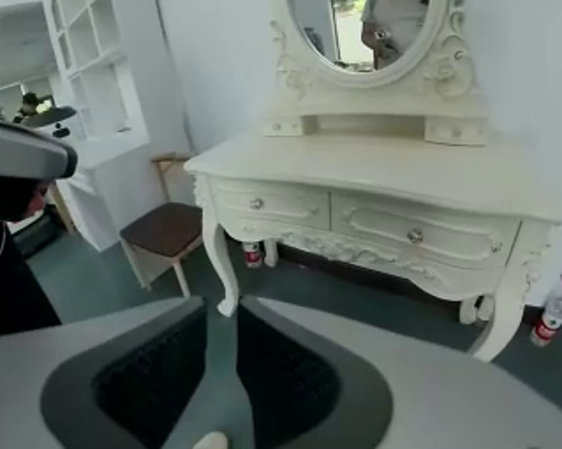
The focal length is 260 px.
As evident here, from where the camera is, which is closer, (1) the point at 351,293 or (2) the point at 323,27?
(2) the point at 323,27

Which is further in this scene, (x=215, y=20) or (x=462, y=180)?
(x=215, y=20)

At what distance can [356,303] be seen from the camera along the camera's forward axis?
4.121ft

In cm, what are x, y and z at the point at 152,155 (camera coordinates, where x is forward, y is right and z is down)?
(128.8, -69.0, -36.0)

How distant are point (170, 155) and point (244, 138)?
20.52 inches

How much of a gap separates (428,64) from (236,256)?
1.337 metres

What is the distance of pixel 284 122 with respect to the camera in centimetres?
90.6

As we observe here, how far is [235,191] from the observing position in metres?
0.779

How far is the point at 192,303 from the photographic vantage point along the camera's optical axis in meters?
0.101

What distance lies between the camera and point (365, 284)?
133.2cm

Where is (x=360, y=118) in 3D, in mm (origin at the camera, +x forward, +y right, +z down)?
(873, 283, -352)

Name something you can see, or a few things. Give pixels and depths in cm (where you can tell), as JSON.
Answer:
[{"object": "bottle", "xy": [552, 307]}, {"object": "dressing table", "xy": [384, 169], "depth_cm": 62.1}]

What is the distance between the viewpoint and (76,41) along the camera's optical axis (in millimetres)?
1204

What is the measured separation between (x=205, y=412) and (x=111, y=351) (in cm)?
108.6

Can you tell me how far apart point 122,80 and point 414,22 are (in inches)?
67.88

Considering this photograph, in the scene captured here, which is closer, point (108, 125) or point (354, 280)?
point (354, 280)

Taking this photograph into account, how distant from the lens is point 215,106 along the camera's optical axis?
122.5cm

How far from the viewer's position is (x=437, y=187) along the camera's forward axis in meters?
0.525
